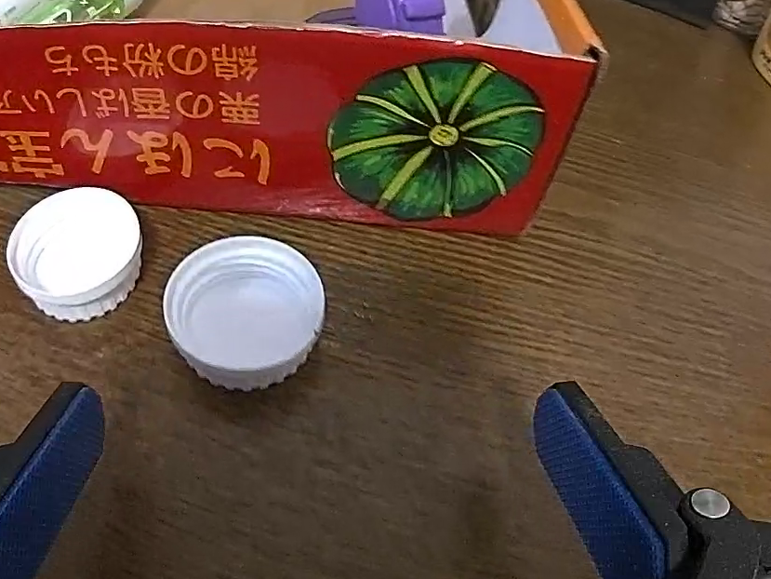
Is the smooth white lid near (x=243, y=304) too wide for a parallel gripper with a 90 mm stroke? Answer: No
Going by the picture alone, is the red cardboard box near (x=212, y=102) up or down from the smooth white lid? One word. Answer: Up
